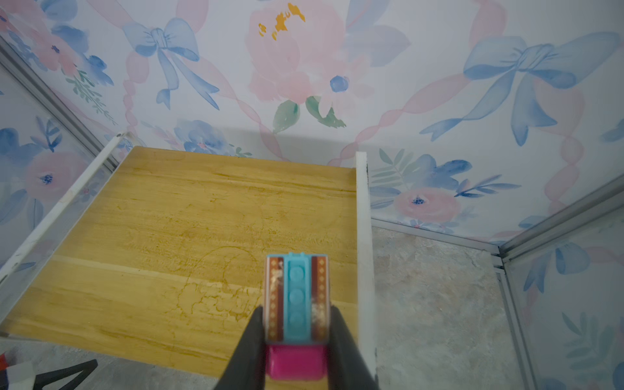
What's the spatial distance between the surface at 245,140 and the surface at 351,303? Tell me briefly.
I'd say 17.0 inches.
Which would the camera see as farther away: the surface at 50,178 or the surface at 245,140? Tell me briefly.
The surface at 50,178 lies farther out.
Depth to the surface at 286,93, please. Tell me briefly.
About 15.8 inches from the camera.
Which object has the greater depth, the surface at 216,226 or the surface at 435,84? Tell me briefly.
Farther: the surface at 435,84
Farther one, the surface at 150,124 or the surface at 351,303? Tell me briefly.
That would be the surface at 150,124.
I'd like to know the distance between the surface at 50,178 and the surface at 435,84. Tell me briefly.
About 37.0 inches, straight-line.
